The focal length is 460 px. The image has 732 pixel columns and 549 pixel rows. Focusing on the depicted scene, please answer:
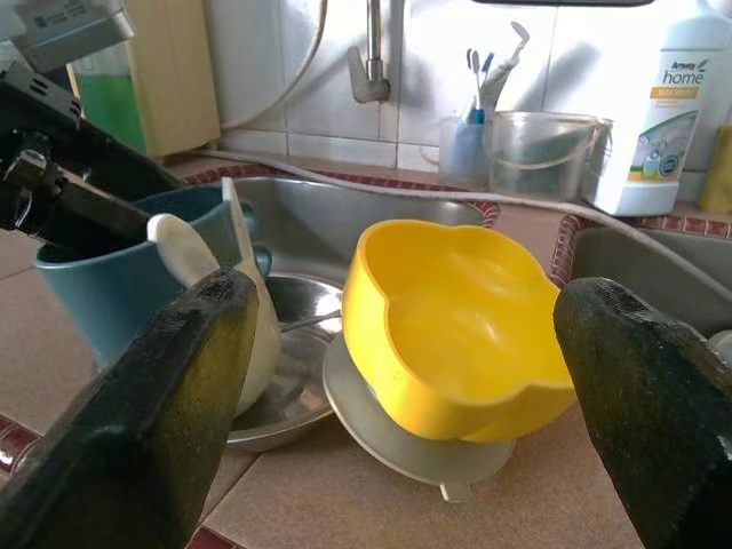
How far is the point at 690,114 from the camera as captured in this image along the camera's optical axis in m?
0.437

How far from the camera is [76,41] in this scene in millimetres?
191

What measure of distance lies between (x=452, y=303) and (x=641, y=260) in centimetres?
36.4

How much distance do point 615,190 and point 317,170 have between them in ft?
1.253

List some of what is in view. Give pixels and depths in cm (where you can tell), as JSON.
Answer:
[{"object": "pale spoon", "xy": [264, 332]}, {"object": "pale lid", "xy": [400, 440], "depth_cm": 17.2}]

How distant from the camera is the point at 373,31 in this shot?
0.582 m

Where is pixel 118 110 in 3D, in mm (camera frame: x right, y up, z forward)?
(-288, 184, 530)

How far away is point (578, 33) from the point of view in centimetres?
51.6

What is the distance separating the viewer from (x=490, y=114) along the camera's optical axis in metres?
0.547

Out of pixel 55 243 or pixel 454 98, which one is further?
pixel 454 98

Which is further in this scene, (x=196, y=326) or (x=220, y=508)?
(x=220, y=508)

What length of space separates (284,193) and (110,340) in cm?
50.8

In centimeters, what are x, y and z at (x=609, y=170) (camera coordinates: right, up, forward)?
(25.6, 10.2, 47.9)

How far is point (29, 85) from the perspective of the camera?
6.65 inches

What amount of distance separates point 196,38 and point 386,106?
29.9 centimetres

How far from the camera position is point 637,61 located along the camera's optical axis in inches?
17.03

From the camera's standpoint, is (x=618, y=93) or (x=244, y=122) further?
(x=244, y=122)

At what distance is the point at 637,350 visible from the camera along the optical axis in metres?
0.071
